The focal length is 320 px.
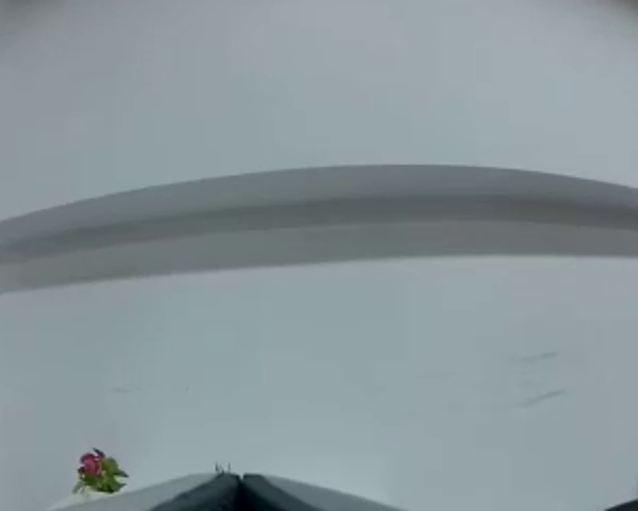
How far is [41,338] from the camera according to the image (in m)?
0.649

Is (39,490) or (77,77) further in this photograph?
(77,77)

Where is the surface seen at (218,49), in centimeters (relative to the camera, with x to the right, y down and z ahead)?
(-24.3, -57.3, 79.3)

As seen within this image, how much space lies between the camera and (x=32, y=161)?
25.42 inches

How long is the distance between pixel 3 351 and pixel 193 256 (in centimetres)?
67.4

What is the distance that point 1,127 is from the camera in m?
0.684

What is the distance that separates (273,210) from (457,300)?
0.513m

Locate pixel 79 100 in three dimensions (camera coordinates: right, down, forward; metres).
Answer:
(-0.639, -0.475, 0.718)

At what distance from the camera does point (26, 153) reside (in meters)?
0.654

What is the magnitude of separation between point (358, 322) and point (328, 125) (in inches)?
17.73

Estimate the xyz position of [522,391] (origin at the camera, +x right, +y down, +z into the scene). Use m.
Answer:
(0.535, 0.319, 0.734)

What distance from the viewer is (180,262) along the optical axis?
2.487 feet

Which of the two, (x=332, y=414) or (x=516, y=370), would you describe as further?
(x=516, y=370)

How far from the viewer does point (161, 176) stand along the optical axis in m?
0.648

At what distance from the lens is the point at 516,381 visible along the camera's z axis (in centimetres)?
74.1

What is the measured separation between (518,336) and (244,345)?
0.698 m

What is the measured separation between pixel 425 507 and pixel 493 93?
1.044 meters

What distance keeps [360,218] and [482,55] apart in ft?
2.040

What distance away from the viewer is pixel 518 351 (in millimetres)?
767

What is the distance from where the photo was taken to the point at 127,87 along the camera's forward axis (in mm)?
734
